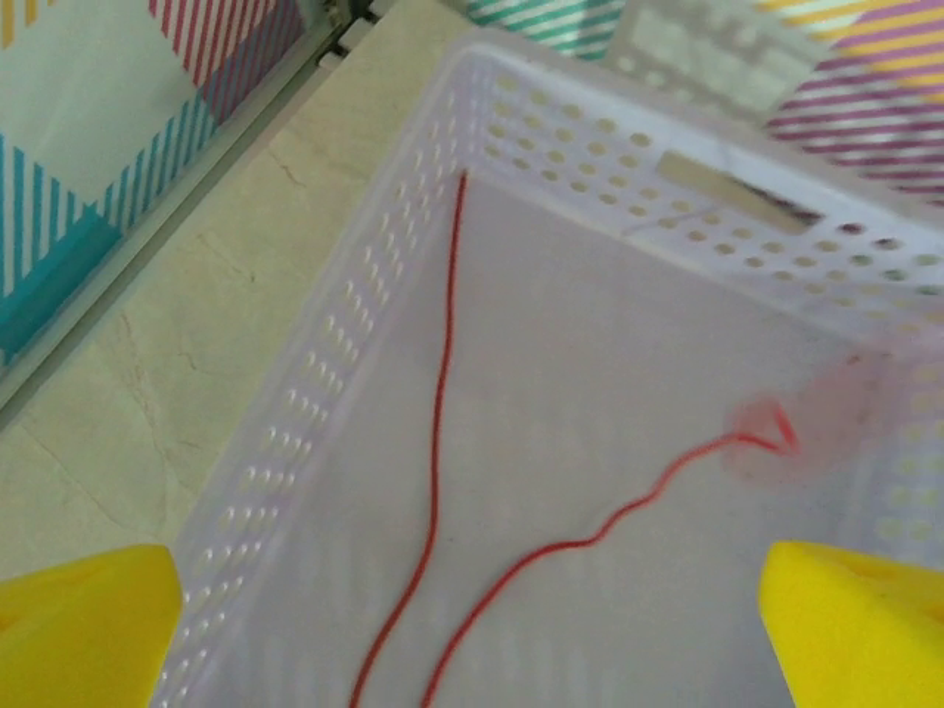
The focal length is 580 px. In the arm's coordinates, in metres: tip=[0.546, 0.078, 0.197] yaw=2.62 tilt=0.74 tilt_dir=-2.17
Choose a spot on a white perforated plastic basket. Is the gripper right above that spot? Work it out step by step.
White perforated plastic basket: at (630, 306)
Where the gripper would land: (438, 542)
Gap right in the image ≈ 0.092 m
Gap up in the image ≈ 0.108 m
Image right, in the arm's axes = (cos(yaw), sin(yaw)) = (cos(2.62), sin(2.62)) = (-0.867, 0.498)
Image up, in the arm's axes = (-sin(yaw), cos(yaw)) = (-0.498, -0.867)
Move = gap right × image right + gap up × image up = 0.092 × (-0.867, 0.498) + 0.108 × (-0.498, -0.867) = (-0.134, -0.048) m
Target = tip + move = (0.546, 0.078) + (-0.134, -0.048) = (0.412, 0.030) m
Distance to move = √((-0.134)² + (-0.048)²) = 0.142 m
Lined up (within 0.02 m)? 0.142 ≥ 0.02, so no
